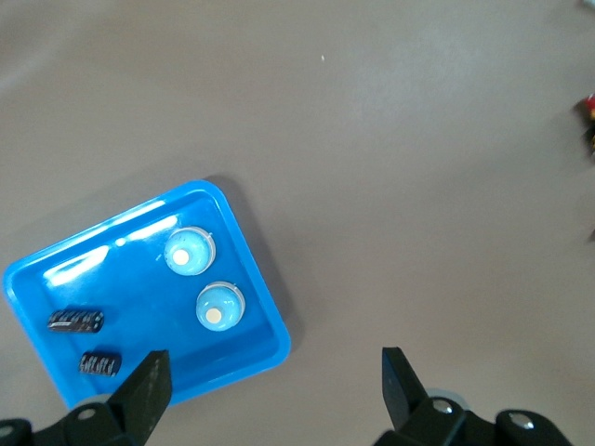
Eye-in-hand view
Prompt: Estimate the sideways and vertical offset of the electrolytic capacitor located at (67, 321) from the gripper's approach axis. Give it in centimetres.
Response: Left 29.6 centimetres and down 10.5 centimetres

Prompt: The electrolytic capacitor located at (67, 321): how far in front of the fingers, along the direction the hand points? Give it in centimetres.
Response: 30.4 centimetres

